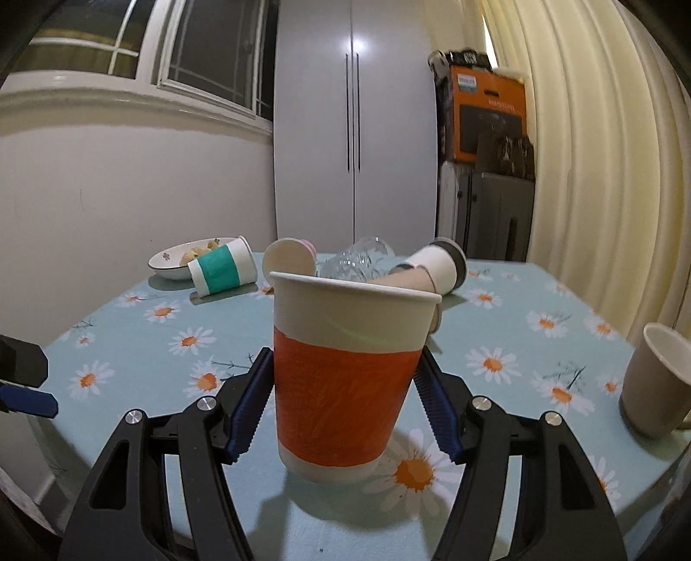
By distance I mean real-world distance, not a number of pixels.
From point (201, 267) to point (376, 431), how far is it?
1.053 ft

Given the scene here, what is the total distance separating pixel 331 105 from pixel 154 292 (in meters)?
1.483

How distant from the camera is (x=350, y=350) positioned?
0.085 m

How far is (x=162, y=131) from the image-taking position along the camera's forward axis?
0.624 meters

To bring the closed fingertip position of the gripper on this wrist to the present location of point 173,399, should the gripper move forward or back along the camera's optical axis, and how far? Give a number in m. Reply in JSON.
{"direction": "forward", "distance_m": 0.041}

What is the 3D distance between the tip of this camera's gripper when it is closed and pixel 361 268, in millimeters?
179

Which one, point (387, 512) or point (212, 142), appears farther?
point (212, 142)

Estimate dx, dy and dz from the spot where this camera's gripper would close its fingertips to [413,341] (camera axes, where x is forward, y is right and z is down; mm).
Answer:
(-36, 25, -17)

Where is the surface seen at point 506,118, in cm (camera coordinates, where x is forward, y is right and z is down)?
(95.8, 84.4, -86.4)

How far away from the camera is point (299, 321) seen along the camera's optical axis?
8.8cm

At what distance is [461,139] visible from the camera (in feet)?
3.545

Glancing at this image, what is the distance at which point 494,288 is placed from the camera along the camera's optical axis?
0.367 meters

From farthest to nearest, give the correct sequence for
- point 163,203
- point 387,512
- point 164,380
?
point 163,203 → point 164,380 → point 387,512

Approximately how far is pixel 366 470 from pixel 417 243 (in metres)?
1.598

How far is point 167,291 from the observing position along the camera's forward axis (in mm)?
372

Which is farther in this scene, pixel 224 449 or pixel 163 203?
pixel 163 203

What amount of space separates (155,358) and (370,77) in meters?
1.709

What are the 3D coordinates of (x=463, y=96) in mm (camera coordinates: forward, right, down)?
(969, 608, -954)

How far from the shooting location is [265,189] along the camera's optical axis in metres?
1.511

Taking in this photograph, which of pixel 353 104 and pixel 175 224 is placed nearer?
pixel 175 224

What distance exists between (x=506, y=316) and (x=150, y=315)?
1.546ft

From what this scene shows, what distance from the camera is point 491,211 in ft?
3.240

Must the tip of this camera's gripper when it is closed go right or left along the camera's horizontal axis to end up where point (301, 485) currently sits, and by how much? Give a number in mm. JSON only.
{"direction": "left", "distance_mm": 24}

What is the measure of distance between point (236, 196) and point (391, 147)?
0.921 meters

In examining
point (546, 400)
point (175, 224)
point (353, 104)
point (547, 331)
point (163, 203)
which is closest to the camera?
point (546, 400)

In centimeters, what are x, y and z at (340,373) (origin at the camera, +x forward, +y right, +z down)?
(8.7, 0.0, 3.0)

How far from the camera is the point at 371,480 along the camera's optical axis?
12.2 centimetres
